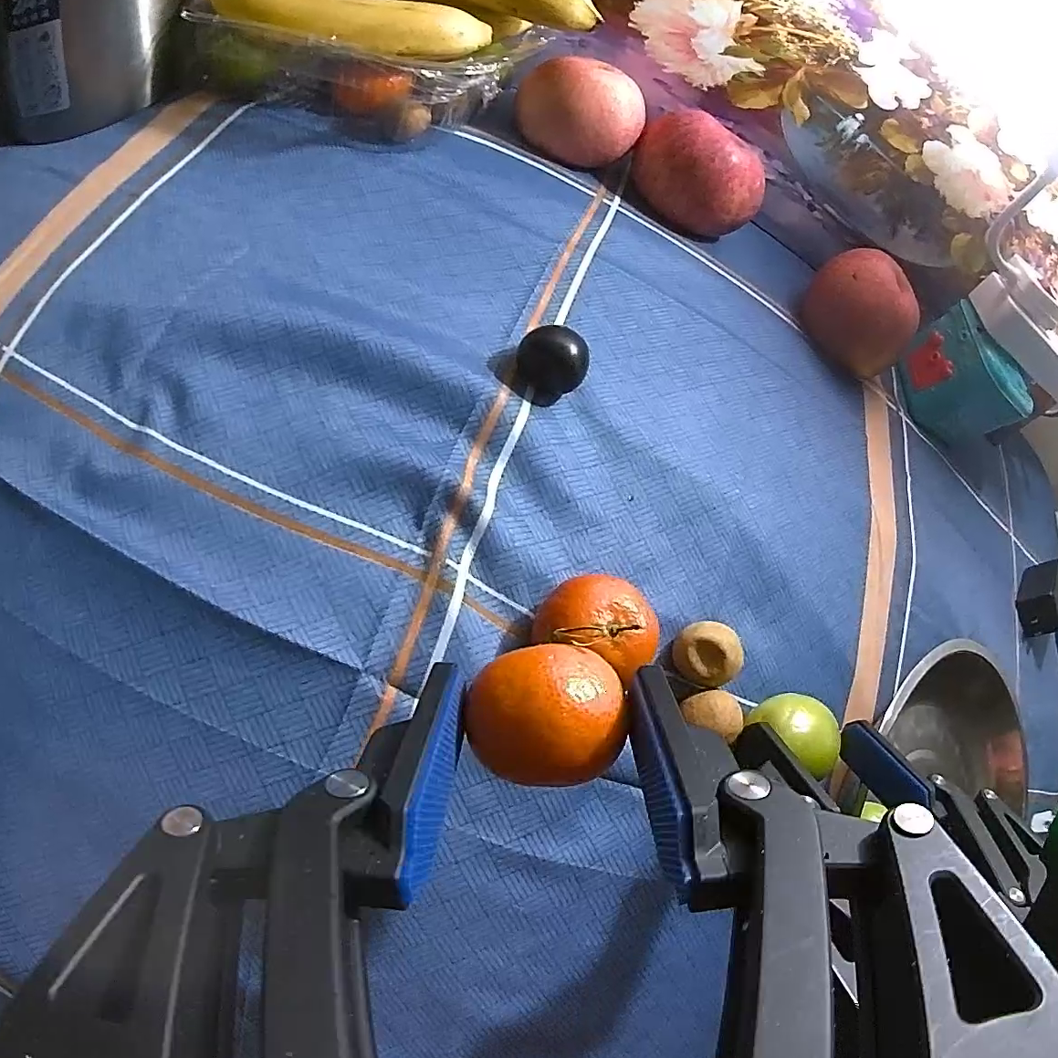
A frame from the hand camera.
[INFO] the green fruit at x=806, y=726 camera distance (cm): 18.3
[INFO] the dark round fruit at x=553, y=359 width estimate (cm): 2.7
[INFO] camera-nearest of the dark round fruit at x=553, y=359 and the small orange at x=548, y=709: small orange
